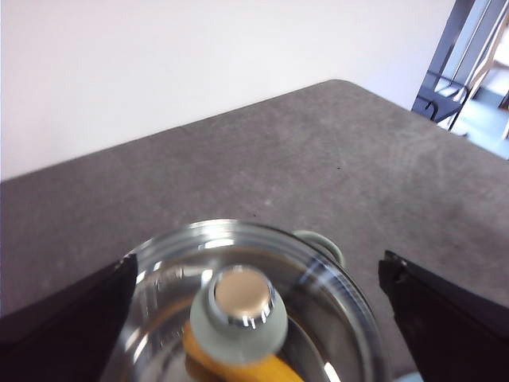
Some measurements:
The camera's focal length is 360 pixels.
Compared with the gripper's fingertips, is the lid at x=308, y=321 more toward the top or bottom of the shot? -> bottom
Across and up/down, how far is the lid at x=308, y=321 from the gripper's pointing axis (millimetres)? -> 49 mm right, 183 mm down
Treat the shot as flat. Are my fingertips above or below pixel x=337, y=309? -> above
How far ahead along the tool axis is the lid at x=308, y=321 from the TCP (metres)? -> 0.185 m
